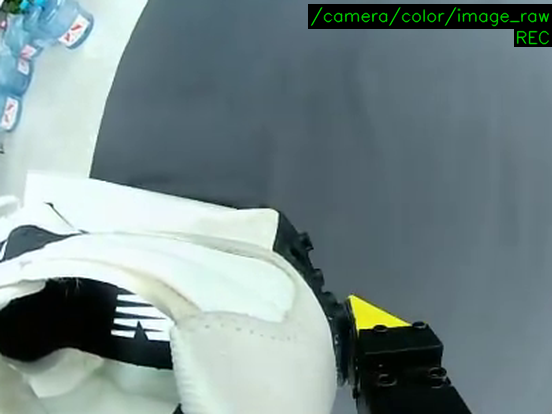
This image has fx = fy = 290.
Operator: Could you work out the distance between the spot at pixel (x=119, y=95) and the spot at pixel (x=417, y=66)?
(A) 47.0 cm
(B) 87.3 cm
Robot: A
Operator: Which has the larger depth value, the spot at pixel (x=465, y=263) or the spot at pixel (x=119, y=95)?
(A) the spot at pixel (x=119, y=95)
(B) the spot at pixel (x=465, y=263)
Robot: A
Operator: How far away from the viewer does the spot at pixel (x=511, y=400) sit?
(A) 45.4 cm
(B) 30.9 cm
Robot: B
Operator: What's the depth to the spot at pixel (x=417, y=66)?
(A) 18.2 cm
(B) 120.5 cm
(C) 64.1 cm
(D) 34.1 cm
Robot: D
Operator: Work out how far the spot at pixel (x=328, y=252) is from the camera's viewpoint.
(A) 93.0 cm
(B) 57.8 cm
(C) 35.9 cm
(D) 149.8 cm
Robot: C
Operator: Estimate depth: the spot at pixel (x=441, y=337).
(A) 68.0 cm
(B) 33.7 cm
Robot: B
